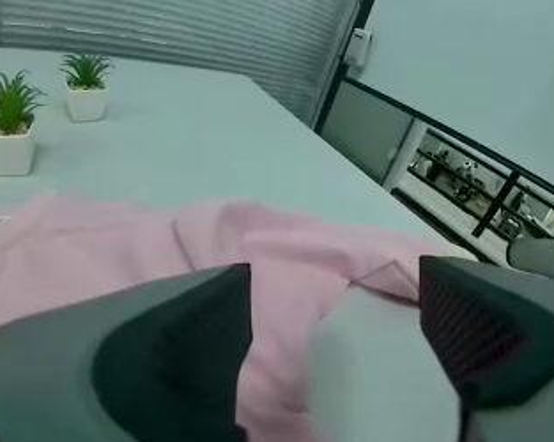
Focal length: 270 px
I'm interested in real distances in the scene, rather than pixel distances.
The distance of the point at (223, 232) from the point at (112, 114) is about 264 millimeters.
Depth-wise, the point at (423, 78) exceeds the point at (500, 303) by 529 millimeters.
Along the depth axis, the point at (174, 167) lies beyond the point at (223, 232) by 55 millimeters.
